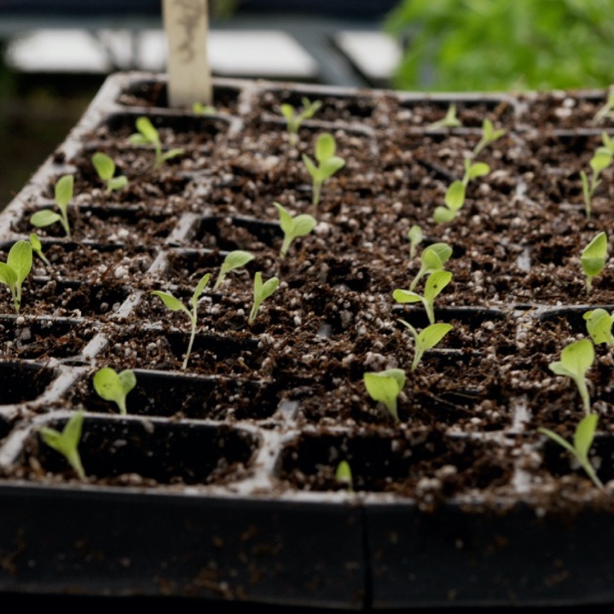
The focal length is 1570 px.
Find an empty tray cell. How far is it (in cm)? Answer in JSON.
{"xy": [147, 452], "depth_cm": 33.8}
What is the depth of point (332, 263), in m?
0.415
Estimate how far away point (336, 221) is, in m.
0.450
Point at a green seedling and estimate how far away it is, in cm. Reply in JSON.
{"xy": [188, 311], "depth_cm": 37.3}
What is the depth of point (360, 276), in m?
0.409
